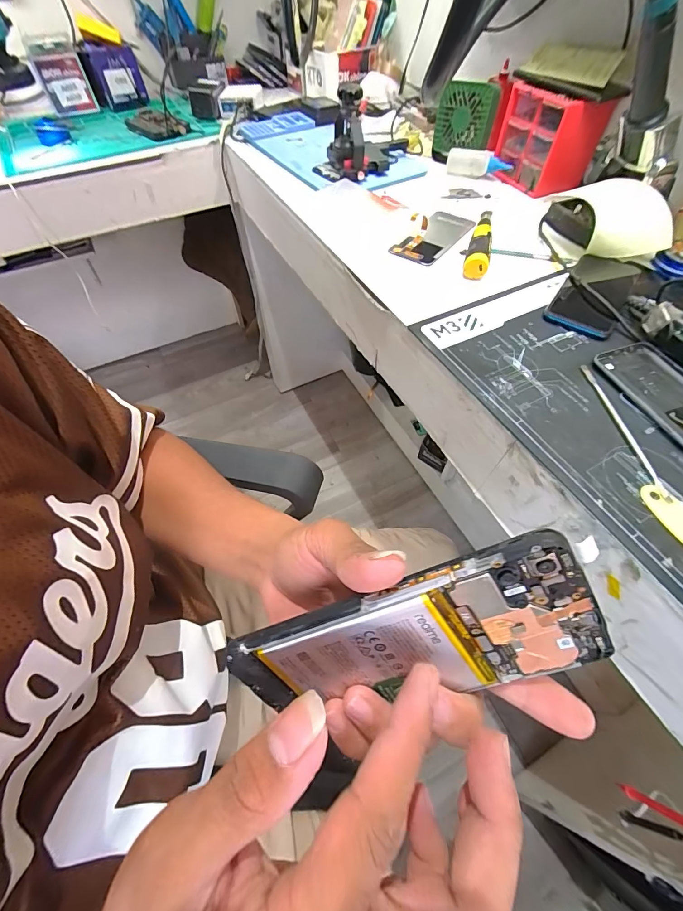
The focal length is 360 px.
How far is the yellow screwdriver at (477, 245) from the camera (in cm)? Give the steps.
Edge pixels: (484, 211), (474, 280)
Actual size across the view ≈ 9.9 cm
Size in pixels = √((484 - 474)² + (280 - 211)²) = 70 px
Distance from the camera = focal length × actual size / size in pixels = 360 × 9.9 / 70 = 50.9 cm
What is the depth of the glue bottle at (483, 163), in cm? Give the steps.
Edge pixels: (446, 161), (512, 167)
Actual size across the view ≈ 11.9 cm
Size in pixels = √((512 - 446)² + (167 - 161)²) = 66 px
Distance from the camera = focal length × actual size / size in pixels = 360 × 11.9 / 66 = 64.9 cm
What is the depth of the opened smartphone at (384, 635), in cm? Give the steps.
Edge pixels: (245, 686), (585, 574)
Actual size across the view ≈ 15.8 cm
Size in pixels = √((585 - 245)² + (686 - 574)²) = 358 px
Distance from the camera = focal length × actual size / size in pixels = 360 × 15.8 / 358 = 15.9 cm
